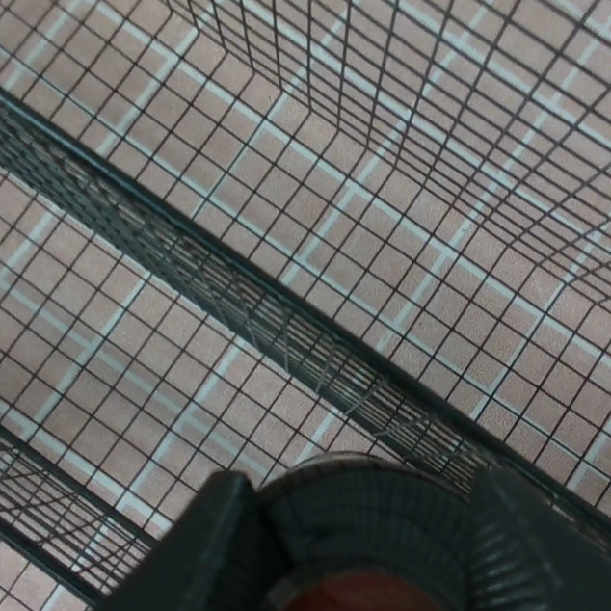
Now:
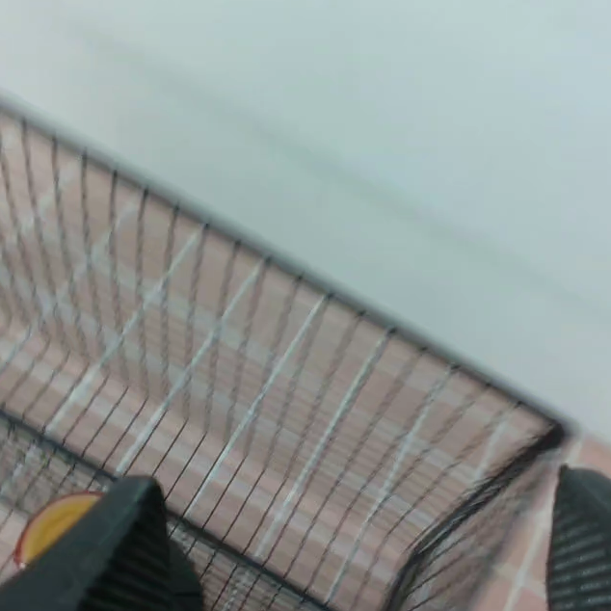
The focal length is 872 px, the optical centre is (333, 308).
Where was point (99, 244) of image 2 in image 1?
out of view
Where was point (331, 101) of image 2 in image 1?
out of view
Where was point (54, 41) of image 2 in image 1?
out of view
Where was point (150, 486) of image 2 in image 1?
on the gripper
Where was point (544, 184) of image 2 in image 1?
out of view
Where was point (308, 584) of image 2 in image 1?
[573, 424]
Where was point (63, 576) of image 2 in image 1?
on the gripper
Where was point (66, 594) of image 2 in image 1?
on the gripper
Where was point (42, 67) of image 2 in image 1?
out of view
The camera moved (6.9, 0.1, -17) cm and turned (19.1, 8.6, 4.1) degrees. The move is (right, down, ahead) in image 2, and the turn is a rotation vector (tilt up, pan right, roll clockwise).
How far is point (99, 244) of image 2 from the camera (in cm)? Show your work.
In image 1: out of view, so can't triangulate
Estimated depth ≈ 59.3 cm
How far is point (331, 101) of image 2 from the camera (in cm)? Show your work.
In image 1: out of view, so can't triangulate
Estimated depth ≈ 44.1 cm
